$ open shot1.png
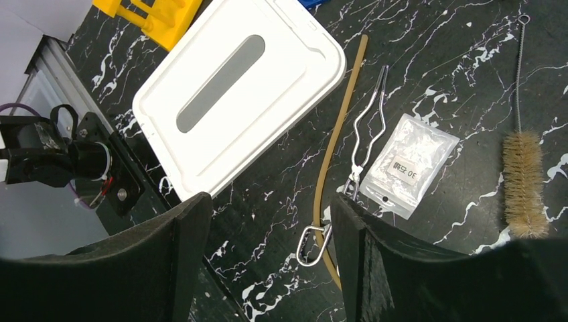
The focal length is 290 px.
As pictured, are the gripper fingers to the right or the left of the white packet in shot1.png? left
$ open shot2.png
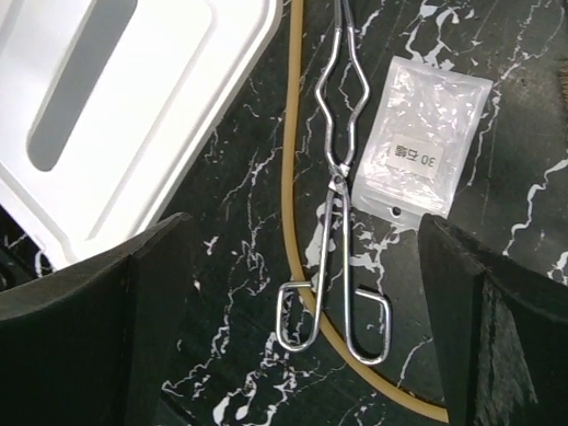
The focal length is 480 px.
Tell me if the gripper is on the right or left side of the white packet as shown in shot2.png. left
